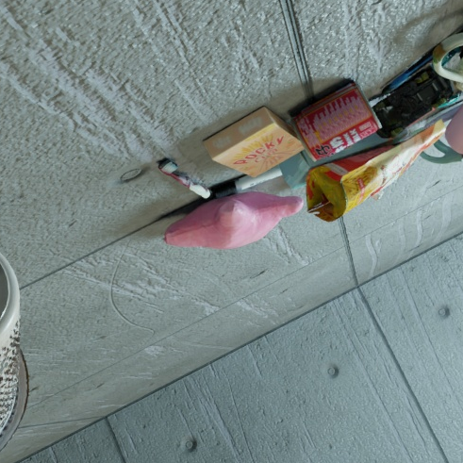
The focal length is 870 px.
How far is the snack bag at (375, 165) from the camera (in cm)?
117.6
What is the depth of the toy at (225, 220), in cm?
122.9
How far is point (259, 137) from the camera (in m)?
1.036
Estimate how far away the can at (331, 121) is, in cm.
104.5
